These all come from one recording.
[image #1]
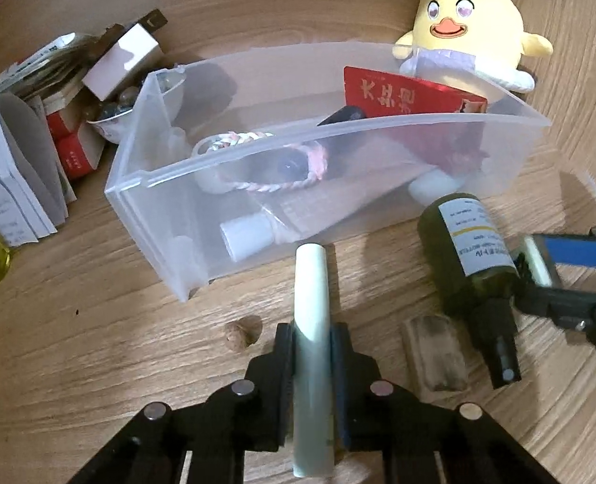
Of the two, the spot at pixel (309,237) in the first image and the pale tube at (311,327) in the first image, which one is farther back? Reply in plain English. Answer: I think the spot at pixel (309,237) in the first image.
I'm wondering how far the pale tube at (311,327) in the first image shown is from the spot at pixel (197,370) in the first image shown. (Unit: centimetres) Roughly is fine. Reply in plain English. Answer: roughly 6 centimeters
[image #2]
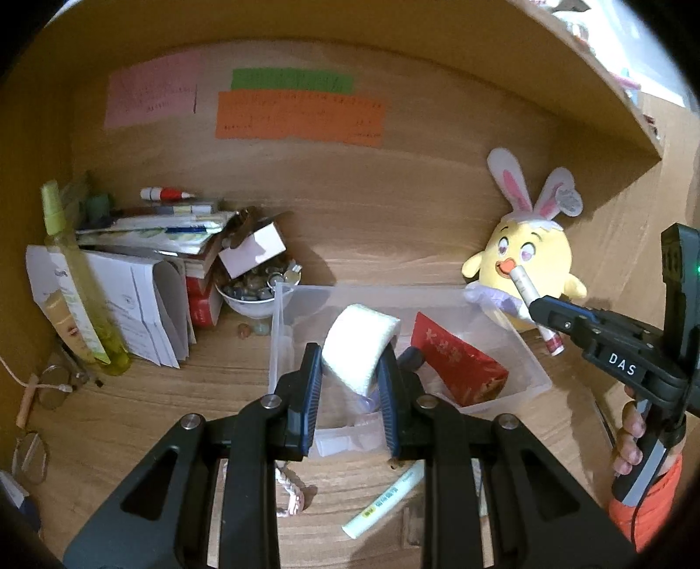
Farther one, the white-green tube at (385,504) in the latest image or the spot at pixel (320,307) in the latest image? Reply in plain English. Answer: The spot at pixel (320,307) in the latest image.
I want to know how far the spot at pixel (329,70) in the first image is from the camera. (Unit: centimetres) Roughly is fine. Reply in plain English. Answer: Close to 23 centimeters.
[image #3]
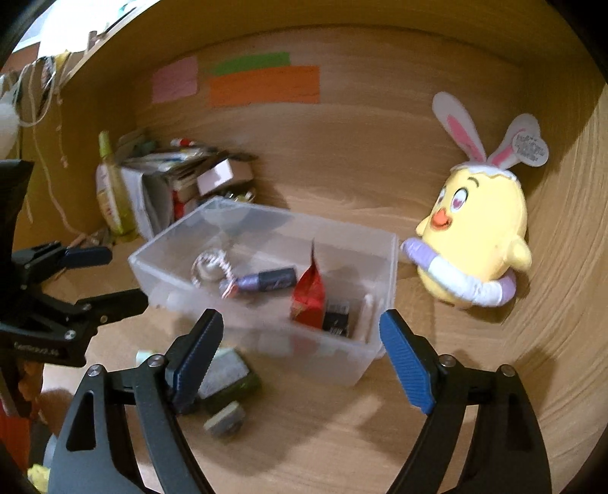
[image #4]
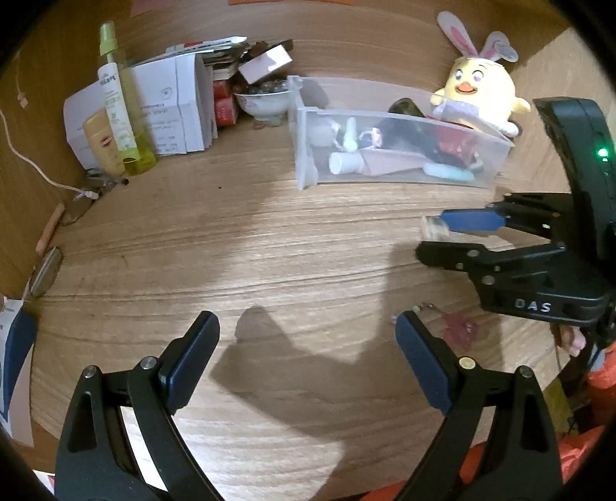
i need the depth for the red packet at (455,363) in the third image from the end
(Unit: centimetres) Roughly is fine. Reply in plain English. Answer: 25 centimeters, roughly.
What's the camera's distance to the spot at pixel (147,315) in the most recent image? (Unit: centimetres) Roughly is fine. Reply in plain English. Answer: About 13 centimeters.
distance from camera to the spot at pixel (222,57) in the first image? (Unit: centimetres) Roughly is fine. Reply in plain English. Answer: I'd say 19 centimeters.
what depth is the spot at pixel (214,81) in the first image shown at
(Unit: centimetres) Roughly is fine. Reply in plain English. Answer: Roughly 20 centimeters from the viewpoint.
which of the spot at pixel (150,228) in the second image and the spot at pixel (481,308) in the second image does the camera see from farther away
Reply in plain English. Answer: It's the spot at pixel (481,308) in the second image.
